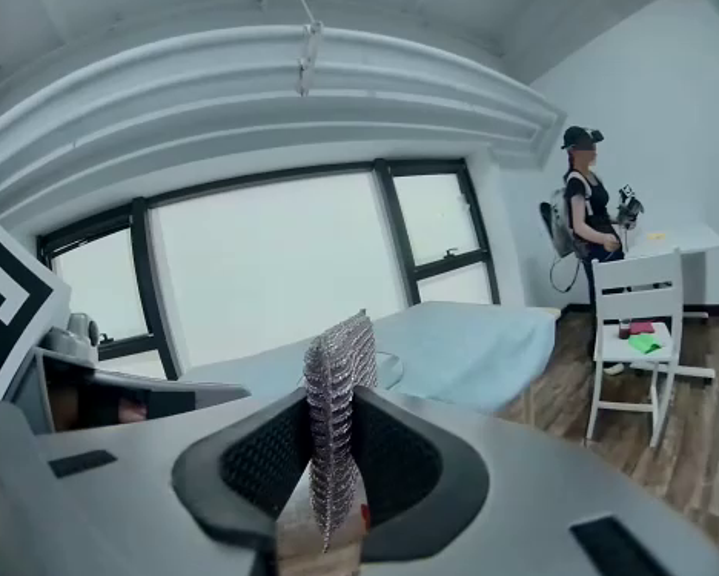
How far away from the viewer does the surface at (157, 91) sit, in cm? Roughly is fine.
59cm
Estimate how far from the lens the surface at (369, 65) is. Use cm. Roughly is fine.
90cm
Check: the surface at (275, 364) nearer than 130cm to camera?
yes
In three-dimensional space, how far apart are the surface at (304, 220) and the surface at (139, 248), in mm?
1081mm
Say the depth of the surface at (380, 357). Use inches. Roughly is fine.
29in
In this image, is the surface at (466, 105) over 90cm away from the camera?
yes
